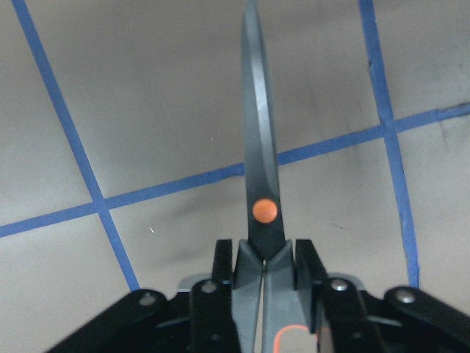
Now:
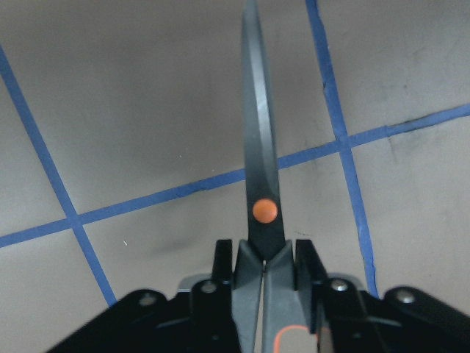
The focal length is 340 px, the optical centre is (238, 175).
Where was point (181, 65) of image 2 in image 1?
[216, 42]
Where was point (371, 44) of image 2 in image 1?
[424, 19]
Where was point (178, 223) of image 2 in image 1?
[207, 210]
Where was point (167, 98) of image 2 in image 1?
[199, 76]
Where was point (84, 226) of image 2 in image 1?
[110, 210]
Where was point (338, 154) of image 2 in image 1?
[382, 139]
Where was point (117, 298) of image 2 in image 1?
[141, 287]
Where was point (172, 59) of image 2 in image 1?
[207, 35]
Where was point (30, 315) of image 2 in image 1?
[54, 301]
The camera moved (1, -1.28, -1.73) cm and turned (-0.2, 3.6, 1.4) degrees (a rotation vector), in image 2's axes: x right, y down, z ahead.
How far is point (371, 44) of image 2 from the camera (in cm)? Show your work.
Same point in image 1: (424, 19)
Lens distortion: small
Corrected for the turn = (424, 19) rotated by (0.2, -3.6, -1.4) degrees = (394, 18)
Shift in y = 18 - 44 = -26 px
Pixels from centre = 18 - 175 = -157 px
Depth = (focal length * move down - pixels from centre * move ahead) / shift = (340 * (-1.28) - (-157) * (-1.73)) / (-26) = (-435.2 - 271.61) / (-26) = -706.81 / (-26) = 27.2 cm
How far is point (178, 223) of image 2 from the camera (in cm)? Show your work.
Same point in image 1: (207, 210)
Lens distortion: small
Corrected for the turn = (207, 210) rotated by (0.2, -3.6, -1.4) degrees = (186, 210)
Shift in y = 210 - 223 = -13 px
Pixels from centre = 210 - 175 = 35 px
Depth = (focal length * move down - pixels from centre * move ahead) / shift = (340 * (-1.28) - 35 * (-1.73)) / (-13) = (-435.2 - (-60.55)) / (-13) = -374.65 / (-13) = 28.8 cm
